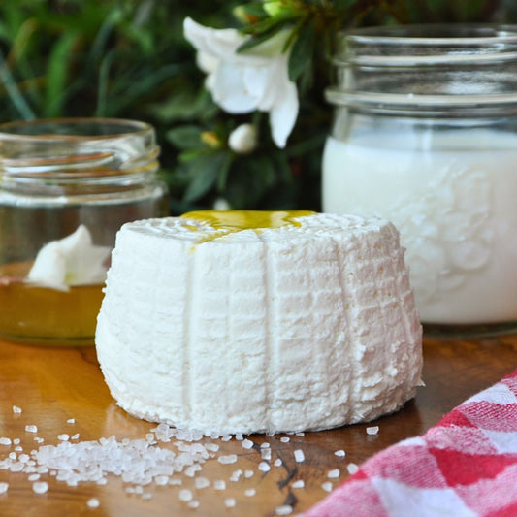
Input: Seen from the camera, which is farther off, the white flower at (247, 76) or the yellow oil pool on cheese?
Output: white flower
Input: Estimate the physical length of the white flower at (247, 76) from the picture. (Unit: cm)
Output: 6.1
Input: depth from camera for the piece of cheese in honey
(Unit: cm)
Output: 44.1
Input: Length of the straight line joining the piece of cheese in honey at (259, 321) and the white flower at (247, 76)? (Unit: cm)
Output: 15.6
